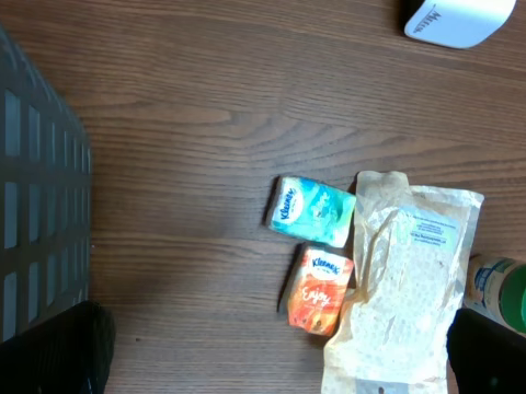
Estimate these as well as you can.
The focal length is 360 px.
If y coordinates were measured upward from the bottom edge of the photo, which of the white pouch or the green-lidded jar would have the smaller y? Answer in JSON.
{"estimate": "the green-lidded jar"}

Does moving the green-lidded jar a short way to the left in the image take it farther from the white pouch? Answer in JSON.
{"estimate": "no"}

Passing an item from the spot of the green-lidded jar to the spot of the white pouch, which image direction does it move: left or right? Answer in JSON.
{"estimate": "left"}

